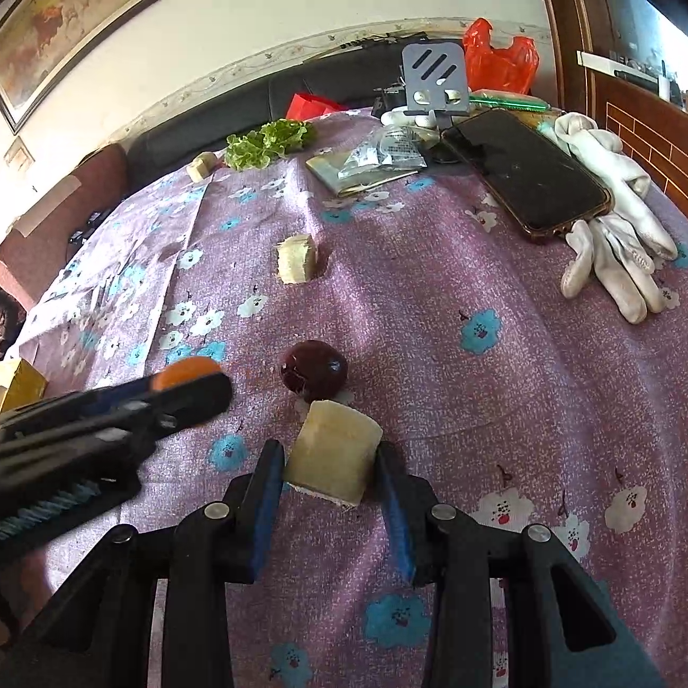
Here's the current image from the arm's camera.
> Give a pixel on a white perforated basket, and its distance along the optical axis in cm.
There isn't a white perforated basket in this view.
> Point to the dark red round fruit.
(314, 369)
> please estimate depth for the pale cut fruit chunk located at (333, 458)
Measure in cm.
Roughly 10.0 centimeters from the viewpoint.
